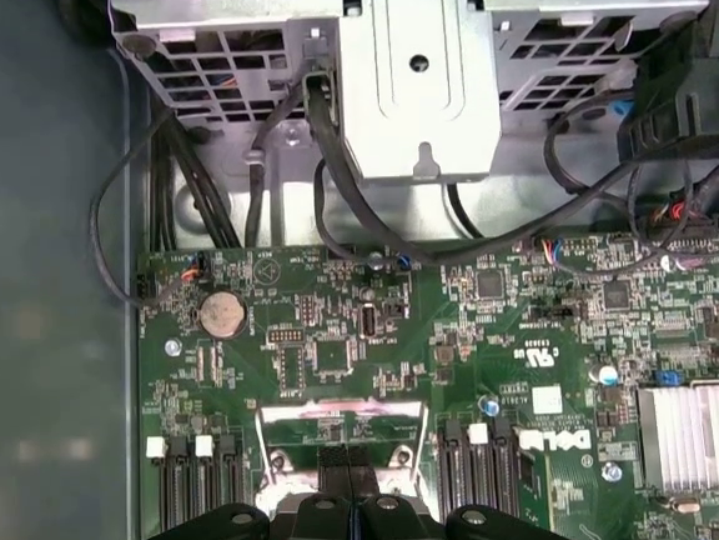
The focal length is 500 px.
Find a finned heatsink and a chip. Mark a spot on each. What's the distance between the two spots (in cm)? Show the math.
Finned heatsink: pixel (678, 415), depth ≈ 21.3 cm
Chip: pixel (489, 280), depth ≈ 22.8 cm
Gap across the image ≈ 9.7 cm
Depth gap = 22.8 − 21.3 = 1.5 cm
Straight-line distance = √(gap across the image² + depth gap²) = √(9.7² + 1.5²) = 9.8 cm
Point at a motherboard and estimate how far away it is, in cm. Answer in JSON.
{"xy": [523, 388], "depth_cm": 22.3}
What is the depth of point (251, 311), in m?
0.228
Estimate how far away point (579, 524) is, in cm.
21.7
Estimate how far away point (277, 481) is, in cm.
21.9
